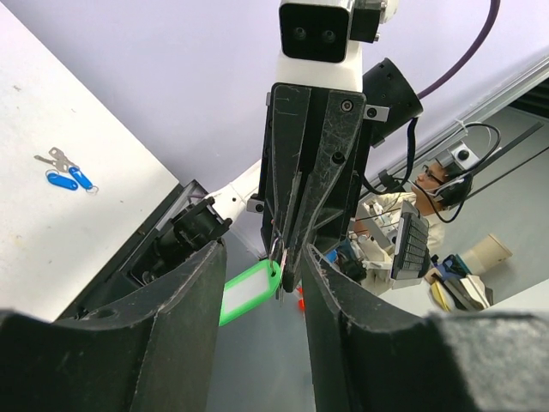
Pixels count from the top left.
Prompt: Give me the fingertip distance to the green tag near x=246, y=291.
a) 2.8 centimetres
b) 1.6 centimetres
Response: a)

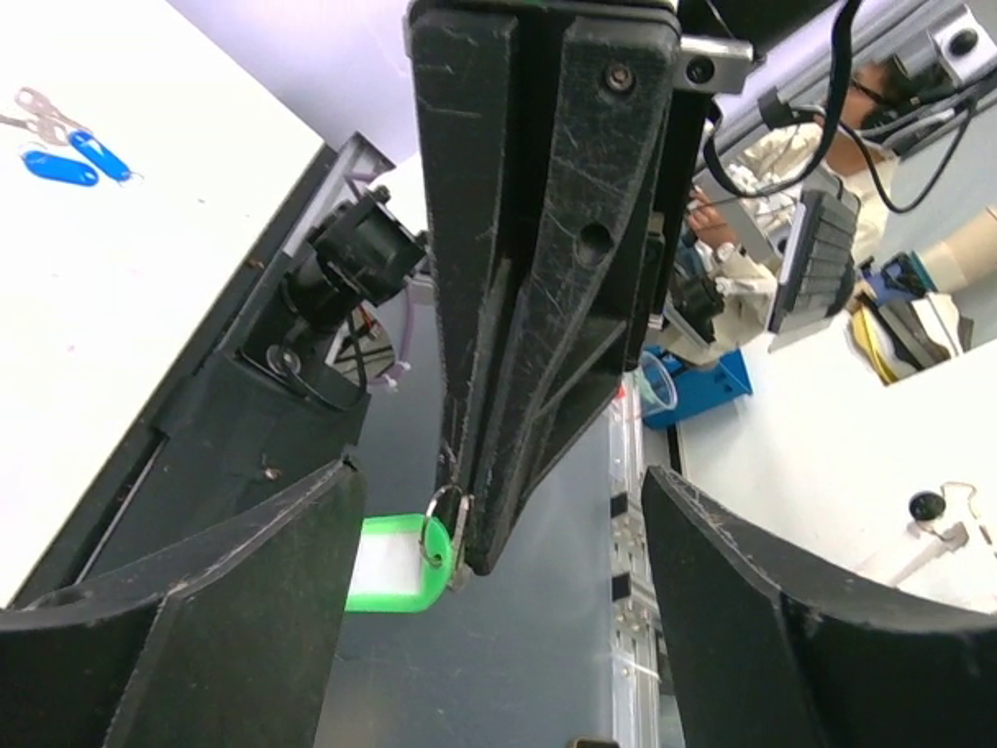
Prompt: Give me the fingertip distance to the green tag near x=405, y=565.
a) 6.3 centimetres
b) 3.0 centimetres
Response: b)

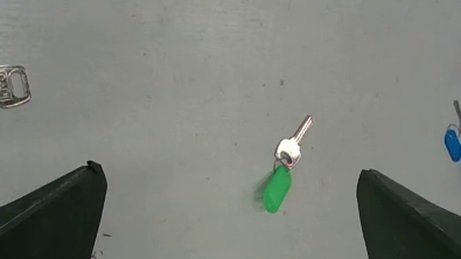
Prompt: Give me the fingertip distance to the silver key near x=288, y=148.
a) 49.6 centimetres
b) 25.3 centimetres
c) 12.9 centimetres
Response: b)

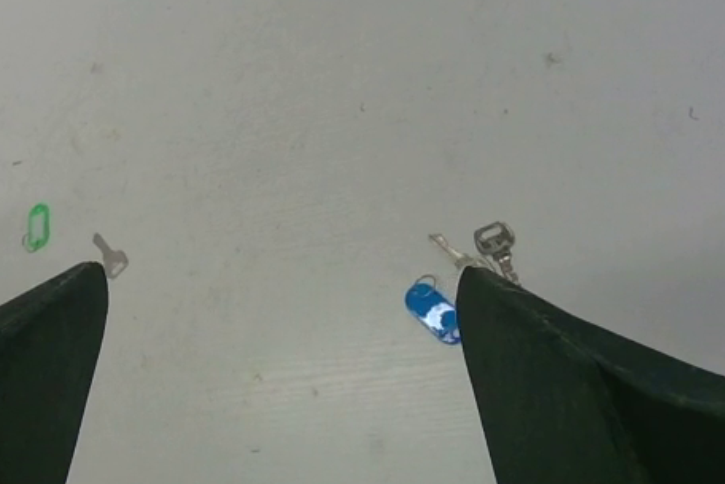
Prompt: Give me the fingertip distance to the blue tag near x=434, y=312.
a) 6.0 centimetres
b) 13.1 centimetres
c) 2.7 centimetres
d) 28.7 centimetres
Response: d)

